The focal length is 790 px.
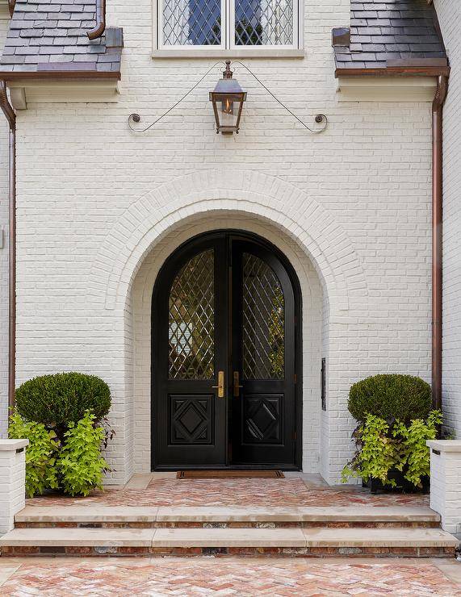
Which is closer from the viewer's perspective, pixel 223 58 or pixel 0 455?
pixel 0 455

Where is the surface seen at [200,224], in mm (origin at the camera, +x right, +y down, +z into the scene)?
(-351, -869, 9336)

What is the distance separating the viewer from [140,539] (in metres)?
6.46

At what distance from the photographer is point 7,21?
8930 mm

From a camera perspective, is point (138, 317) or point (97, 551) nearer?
point (97, 551)

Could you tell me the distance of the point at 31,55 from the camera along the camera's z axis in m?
8.27

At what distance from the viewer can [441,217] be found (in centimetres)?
834

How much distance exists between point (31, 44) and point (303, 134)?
3027mm

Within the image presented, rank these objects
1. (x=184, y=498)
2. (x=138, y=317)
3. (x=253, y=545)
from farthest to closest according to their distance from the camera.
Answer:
1. (x=138, y=317)
2. (x=184, y=498)
3. (x=253, y=545)

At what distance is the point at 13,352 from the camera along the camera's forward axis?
8.38m

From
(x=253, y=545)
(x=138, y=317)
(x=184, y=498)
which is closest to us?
(x=253, y=545)

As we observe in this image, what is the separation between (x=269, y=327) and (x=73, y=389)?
274 centimetres

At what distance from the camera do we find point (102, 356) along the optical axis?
27.4 feet

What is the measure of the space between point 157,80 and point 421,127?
2.87 m

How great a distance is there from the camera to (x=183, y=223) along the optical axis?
28.6 ft

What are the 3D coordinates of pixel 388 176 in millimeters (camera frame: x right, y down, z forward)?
(1687, -1304, 8461)

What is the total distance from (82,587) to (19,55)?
541 centimetres

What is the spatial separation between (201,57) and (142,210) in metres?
1.77

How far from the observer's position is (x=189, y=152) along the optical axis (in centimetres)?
848

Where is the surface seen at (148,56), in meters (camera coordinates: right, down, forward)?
(-0.88, -2.61, 8.53)

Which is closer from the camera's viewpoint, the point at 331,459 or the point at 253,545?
the point at 253,545

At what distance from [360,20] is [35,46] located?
11.4 ft

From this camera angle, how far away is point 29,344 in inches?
328
